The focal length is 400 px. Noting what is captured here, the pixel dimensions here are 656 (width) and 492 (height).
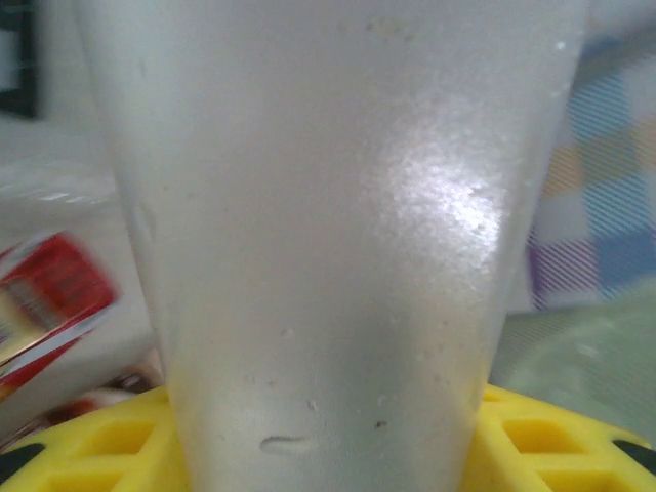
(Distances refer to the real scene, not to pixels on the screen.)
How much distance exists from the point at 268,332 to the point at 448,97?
0.039 m

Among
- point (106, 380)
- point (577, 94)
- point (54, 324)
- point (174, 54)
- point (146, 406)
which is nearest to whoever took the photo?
point (174, 54)

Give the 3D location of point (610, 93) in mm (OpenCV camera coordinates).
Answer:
(492, -262, 680)

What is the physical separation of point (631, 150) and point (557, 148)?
0.119 m

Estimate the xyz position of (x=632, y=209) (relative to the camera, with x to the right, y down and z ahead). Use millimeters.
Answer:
(500, -61, 641)

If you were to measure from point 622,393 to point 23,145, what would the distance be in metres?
0.402

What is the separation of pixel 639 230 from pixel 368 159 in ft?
2.501

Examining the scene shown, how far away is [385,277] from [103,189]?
12.43 inches

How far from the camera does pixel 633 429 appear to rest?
0.624 feet

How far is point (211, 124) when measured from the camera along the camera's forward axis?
51 mm

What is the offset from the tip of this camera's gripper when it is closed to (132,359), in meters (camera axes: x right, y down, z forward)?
(-0.144, 0.049, 0.209)

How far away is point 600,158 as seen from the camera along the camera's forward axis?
2.245 feet

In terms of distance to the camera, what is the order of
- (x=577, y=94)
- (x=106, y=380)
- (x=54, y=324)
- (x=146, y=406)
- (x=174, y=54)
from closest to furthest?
(x=174, y=54)
(x=146, y=406)
(x=54, y=324)
(x=106, y=380)
(x=577, y=94)

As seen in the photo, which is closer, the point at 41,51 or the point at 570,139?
the point at 41,51

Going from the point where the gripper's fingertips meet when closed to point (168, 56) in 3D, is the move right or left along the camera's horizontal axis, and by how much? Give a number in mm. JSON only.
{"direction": "left", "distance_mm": 20}

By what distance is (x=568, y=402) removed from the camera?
8.67 inches

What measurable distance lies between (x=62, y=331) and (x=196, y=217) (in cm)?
22.2

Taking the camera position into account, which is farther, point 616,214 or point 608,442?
point 616,214

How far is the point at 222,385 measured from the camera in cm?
5.8

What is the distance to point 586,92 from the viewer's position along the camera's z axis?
709 millimetres

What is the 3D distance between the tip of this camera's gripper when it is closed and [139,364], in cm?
24.3

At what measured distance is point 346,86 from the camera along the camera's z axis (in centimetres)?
4.9

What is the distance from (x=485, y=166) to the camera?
0.175 feet

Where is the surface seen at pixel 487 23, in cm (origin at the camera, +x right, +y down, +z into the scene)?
(2.0, -2.7, 4.8)

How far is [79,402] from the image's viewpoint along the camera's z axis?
247 millimetres

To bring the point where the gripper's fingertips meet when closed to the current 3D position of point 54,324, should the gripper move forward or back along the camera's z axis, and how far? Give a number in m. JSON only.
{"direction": "forward", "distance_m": 0.131}

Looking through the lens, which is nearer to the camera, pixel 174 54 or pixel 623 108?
pixel 174 54
